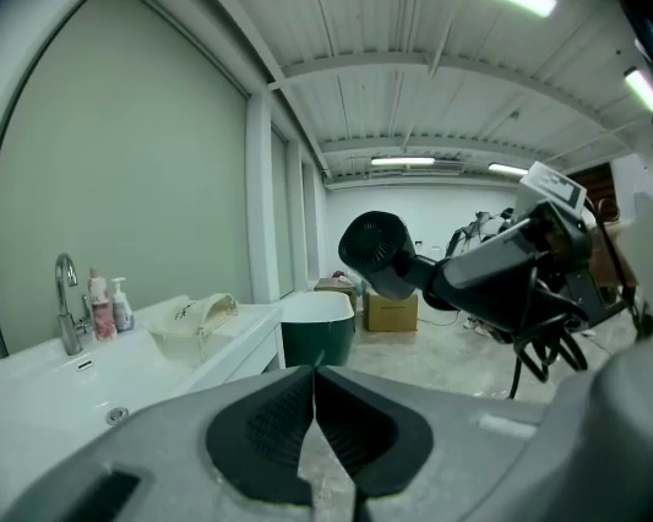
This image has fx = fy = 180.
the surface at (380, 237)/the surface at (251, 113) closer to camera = the surface at (380, 237)
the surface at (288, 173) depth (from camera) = 2.43 meters
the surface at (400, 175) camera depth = 3.90 meters
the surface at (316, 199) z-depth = 3.32 meters
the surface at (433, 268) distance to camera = 0.15 meters
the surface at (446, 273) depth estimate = 0.14 meters
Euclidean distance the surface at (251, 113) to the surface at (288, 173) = 1.04 meters
